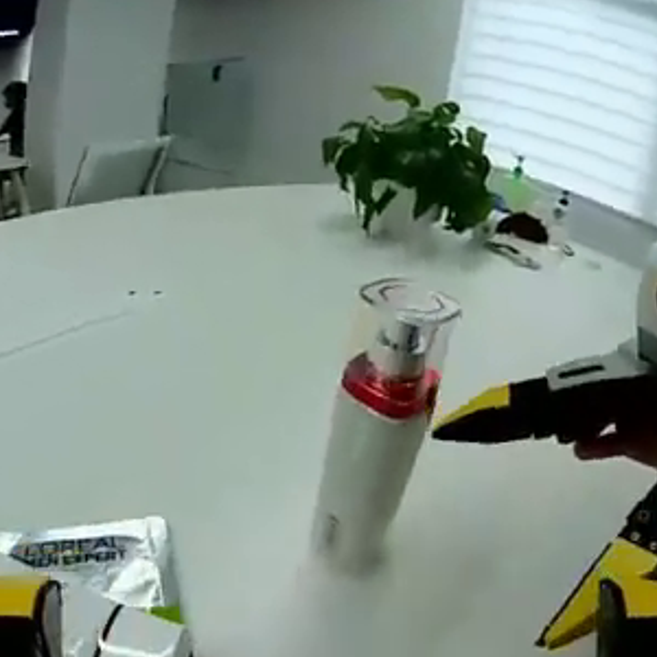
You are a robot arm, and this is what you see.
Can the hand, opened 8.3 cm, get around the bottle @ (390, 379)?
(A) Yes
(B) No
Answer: (A) Yes
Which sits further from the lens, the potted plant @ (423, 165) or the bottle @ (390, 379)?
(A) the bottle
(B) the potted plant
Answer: (B) the potted plant
